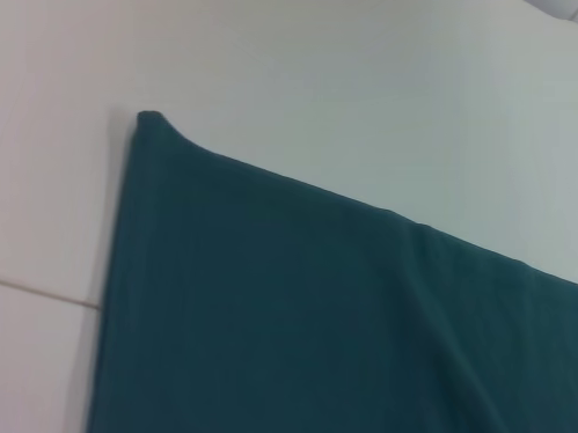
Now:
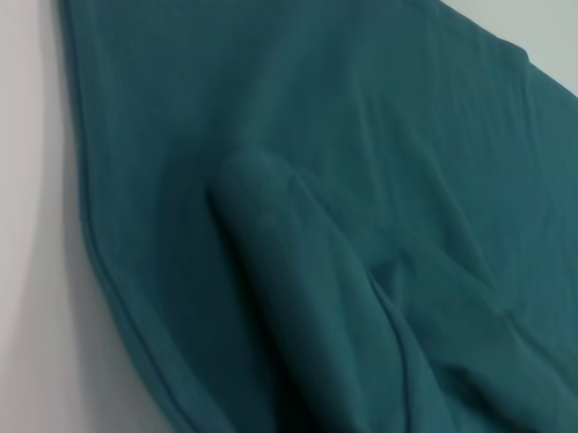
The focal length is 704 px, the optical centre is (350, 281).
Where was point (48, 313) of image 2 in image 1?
out of view
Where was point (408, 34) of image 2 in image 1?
[495, 325]
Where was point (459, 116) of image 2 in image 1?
[565, 413]
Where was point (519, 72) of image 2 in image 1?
out of view
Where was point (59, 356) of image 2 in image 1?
out of view
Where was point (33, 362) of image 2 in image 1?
out of view
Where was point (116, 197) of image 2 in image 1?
out of view
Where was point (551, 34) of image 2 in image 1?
out of view
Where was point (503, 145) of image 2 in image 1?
out of view
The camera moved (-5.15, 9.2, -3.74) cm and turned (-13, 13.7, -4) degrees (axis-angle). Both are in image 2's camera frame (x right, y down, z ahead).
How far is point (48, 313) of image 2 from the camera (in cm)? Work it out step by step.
Match in image 1: out of view, so can't triangulate
Depth by eye ~ 21.6 cm
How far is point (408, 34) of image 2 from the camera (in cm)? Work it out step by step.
Match in image 1: (495, 325)
Lens distortion: small
With the camera's turn undone = (495, 325) rotated by (13, -13.7, 4) degrees = (327, 168)
Shift in y = 168 - 34 = 134 px
Pixels from centre = 168 - 281 = -113 px
Depth = (focal length * move down - pixels from centre * move ahead) / shift = (704 * 9.2 - (-113) * (-3.74)) / 134 = (6476.8 - 422.62) / 134 = 6054.18 / 134 = 45.2 cm
